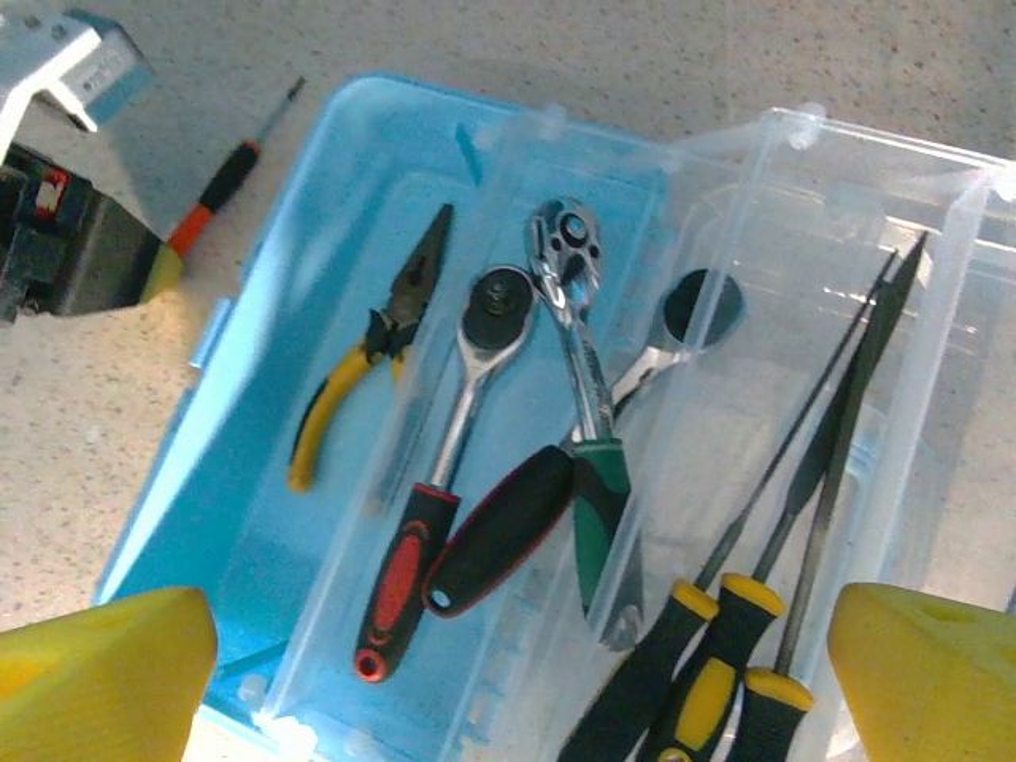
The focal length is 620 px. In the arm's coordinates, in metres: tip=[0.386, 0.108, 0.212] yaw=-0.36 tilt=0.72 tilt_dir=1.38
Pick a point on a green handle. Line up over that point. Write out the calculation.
Green handle: pixel (600, 472)
Going straight down, the gripper lands at: (566, 580)
Gap right in the image ≈ 0.011 m
Gap up in the image ≈ 0.033 m
Image right, in the arm's axes = (cos(yaw), sin(yaw)) = (cos(-0.36), sin(-0.36)) = (0.936, -0.352)
Image up, in the arm's axes = (-sin(yaw), cos(yaw)) = (0.352, 0.936)
Move = gap right * image right + gap up * image up = 0.011 * (0.936, -0.352) + 0.033 * (0.352, 0.936) = (0.022, 0.027) m
Goal = tip + move = (0.386, 0.108) + (0.022, 0.027) = (0.408, 0.135) m
Distance to move = sqrt(0.022^2 + 0.027^2) = 0.035 m
Lined up to begin with (within 0.02 m)? 0.035 >= 0.02, so no
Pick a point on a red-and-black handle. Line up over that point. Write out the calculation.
Red-and-black handle: pixel (392, 615)
Going straight down, the gripper lands at: (566, 580)
Gap right in the image ≈ -0.057 m
Gap up in the image ≈ -0.012 m
Image right, in the arm's axes = (cos(yaw), sin(yaw)) = (cos(-0.36), sin(-0.36)) = (0.936, -0.352)
Image up, in the arm's axes = (-sin(yaw), cos(yaw)) = (0.352, 0.936)
Move = gap right * image right + gap up * image up = -0.057 * (0.936, -0.352) + (-0.012) * (0.352, 0.936) = (-0.058, 0.009) m
Goal = tip + move = (0.386, 0.108) + (-0.058, 0.009) = (0.328, 0.117) m
Distance to move = sqrt((-0.058)^2 + 0.009^2) = 0.059 m
Lined up to begin with (within 0.02 m)? 0.059 >= 0.02, so no
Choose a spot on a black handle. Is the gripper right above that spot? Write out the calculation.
Black handle: pixel (519, 511)
Going straight down, the gripper lands at: (566, 580)
Gap right in the image ≈ -0.015 m
Gap up in the image ≈ 0.021 m
Image right, in the arm's axes = (cos(yaw), sin(yaw)) = (cos(-0.36), sin(-0.36)) = (0.936, -0.352)
Image up, in the arm's axes = (-sin(yaw), cos(yaw)) = (0.352, 0.936)
Move = gap right * image right + gap up * image up = -0.015 * (0.936, -0.352) + 0.021 * (0.352, 0.936) = (-0.007, 0.025) m
Goal = tip + move = (0.386, 0.108) + (-0.007, 0.025) = (0.379, 0.133) m
Distance to move = sqrt((-0.007)^2 + 0.025^2) = 0.026 m
Lined up (within 0.02 m)? 0.026 >= 0.02, so no
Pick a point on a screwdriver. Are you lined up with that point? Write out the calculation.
Screwdriver: pixel (689, 723)
Going straight down, the gripper lands at: (566, 580)
Gap right in the image ≈ 0.032 m
Gap up in the image ≈ -0.034 m
Image right, in the arm's axes = (cos(yaw), sin(yaw)) = (cos(-0.36), sin(-0.36)) = (0.936, -0.352)
Image up, in the arm's axes = (-sin(yaw), cos(yaw)) = (0.352, 0.936)
Move = gap right * image right + gap up * image up = 0.032 * (0.936, -0.352) + (-0.034) * (0.352, 0.936) = (0.018, -0.043) m
Goal = tip + move = (0.386, 0.108) + (0.018, -0.043) = (0.404, 0.065) m
Distance to move = sqrt(0.018^2 + (-0.043)^2) = 0.047 m
Lined up (within 0.02 m)? 0.047 >= 0.02, so no
